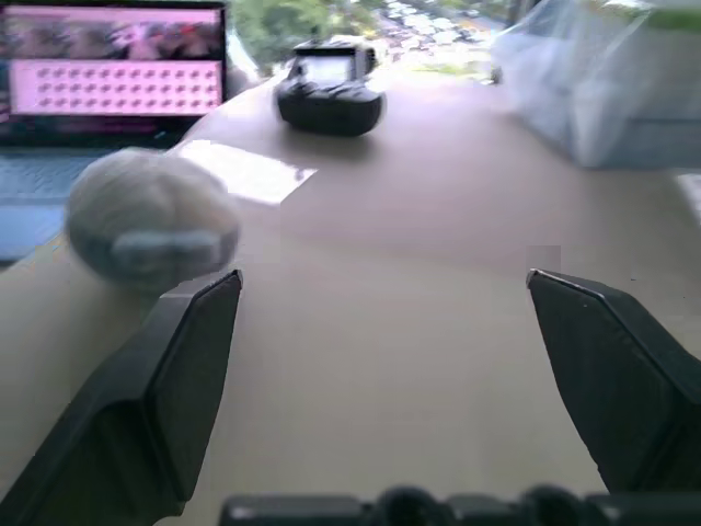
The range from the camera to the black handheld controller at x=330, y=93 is 35.6 cm.
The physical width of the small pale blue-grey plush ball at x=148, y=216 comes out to 9.0 cm.
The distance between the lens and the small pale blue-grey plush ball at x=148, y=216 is 19.8 cm.
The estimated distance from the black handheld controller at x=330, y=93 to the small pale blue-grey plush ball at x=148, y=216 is 21.4 cm.
